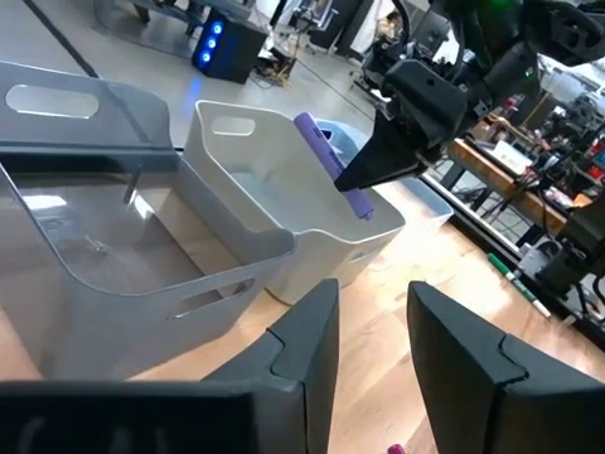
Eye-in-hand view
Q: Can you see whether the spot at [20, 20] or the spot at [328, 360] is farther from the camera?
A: spot at [20, 20]
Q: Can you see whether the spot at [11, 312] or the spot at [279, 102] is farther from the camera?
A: spot at [279, 102]
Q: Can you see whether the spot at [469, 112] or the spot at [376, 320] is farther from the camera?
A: spot at [376, 320]
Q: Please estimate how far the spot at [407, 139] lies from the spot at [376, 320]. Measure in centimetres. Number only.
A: 17.3
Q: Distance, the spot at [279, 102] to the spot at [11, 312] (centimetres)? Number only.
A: 425.0
